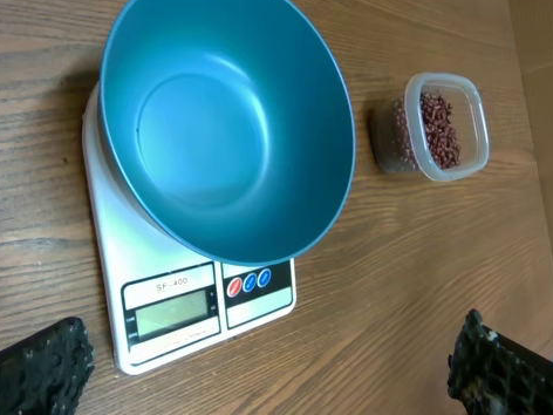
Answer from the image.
Q1. What move in the gripper's own frame would carry the fingertips to the glossy blue bowl located at (225, 108)? Report lengths in centimeters. Use a full sentence.
A1. Travel 3.8 cm to the left, 1.4 cm up and 20.6 cm forward.

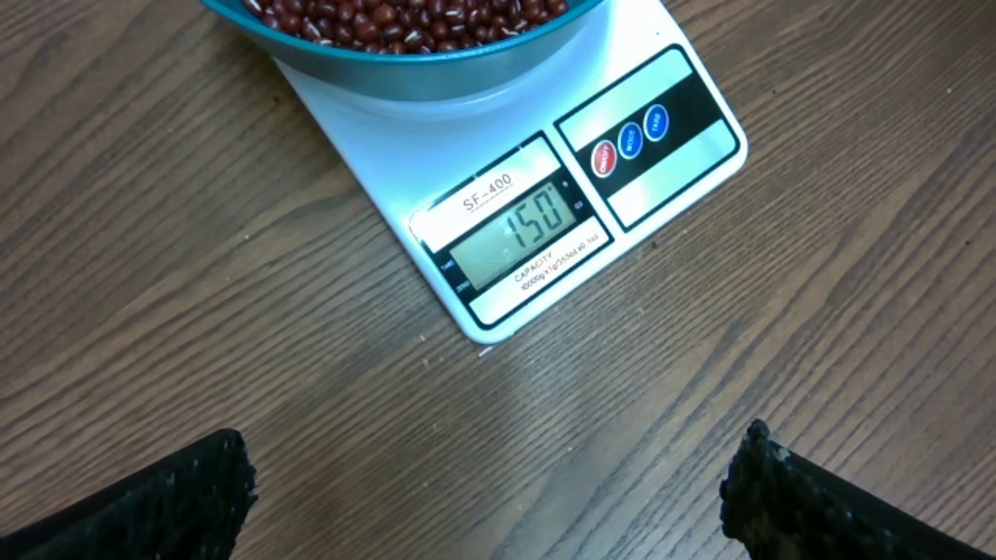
Q2. What move in the gripper's own frame would carry the fingertips to the white scale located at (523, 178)? Report lengths in centimeters. Use a full sentence.
A2. Travel 1.0 cm to the right, 1.8 cm up and 13.6 cm forward.

